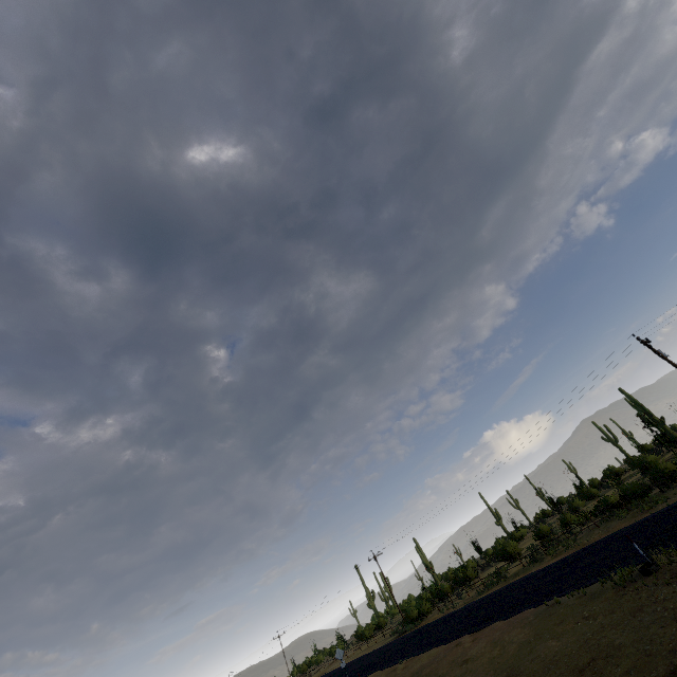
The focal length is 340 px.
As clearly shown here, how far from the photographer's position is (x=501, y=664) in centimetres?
1315

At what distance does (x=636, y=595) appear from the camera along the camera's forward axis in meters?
11.5

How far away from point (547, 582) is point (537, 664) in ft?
33.9

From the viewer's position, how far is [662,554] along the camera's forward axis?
1215cm

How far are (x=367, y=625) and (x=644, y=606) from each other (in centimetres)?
6842

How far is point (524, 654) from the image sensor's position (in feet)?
42.0

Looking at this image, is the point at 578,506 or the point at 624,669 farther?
the point at 578,506

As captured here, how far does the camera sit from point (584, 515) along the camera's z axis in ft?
102

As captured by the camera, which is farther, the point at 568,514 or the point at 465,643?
the point at 568,514

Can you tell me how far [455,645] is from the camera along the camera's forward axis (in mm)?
19469

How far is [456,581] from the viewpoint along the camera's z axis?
144 feet

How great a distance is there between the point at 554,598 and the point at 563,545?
44.8 ft

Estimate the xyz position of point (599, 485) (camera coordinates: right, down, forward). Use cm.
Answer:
(4037, 2268, 5241)

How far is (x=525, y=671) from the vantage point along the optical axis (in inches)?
454

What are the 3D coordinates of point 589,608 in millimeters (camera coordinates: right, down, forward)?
(9445, 10161, 12727)

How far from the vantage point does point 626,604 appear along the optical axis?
11359mm

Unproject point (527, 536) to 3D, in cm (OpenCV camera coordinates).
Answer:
(2970, 3120, 5325)

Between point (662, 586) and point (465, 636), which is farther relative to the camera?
point (465, 636)

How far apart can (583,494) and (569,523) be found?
16230mm

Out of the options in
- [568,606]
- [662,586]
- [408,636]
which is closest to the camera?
[662,586]

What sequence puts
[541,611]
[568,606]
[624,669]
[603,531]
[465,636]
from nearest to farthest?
[624,669]
[568,606]
[541,611]
[465,636]
[603,531]

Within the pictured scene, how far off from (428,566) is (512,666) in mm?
52371

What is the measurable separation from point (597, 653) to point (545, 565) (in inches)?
728
